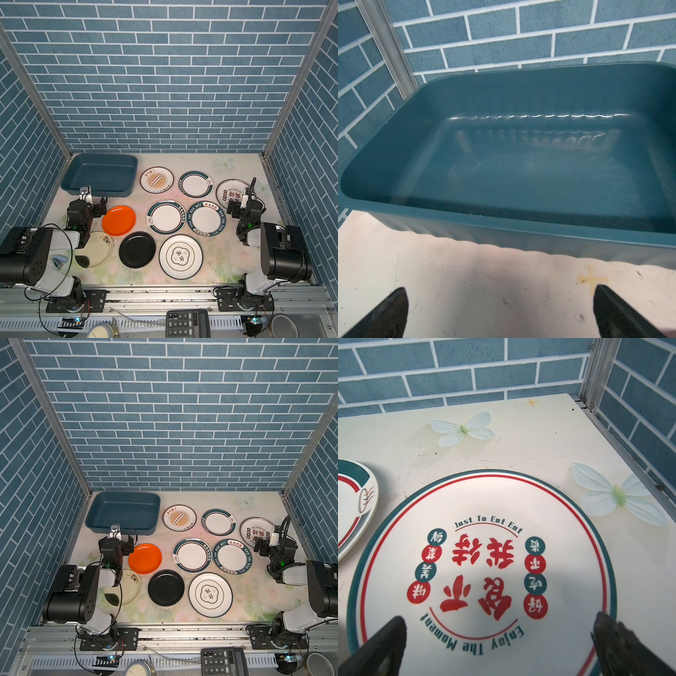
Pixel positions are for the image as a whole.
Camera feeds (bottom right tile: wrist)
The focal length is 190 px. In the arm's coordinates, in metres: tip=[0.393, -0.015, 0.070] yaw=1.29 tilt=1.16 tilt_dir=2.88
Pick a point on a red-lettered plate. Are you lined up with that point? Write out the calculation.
Red-lettered plate: pixel (485, 557)
Going straight down, the gripper lands at: (498, 643)
Offset right in the picture ≈ -0.012 m
Offset up in the picture ≈ 0.065 m
Picture right, in the arm's axes = (cos(yaw), sin(yaw)) = (cos(1.29), sin(1.29)) = (0.277, 0.961)
Picture up, in the arm's axes = (-sin(yaw), cos(yaw)) = (-0.961, 0.277)
Move = offset right * picture right + offset up * picture up = -0.012 * (0.277, 0.961) + 0.065 * (-0.961, 0.277) = (-0.066, 0.006) m
Goal = tip + move = (0.393, -0.015) + (-0.066, 0.006) = (0.327, -0.009) m
Length of the move = sqrt((-0.066)^2 + 0.006^2) = 0.066 m
Lined up (within 0.02 m)? 0.066 >= 0.02, so no
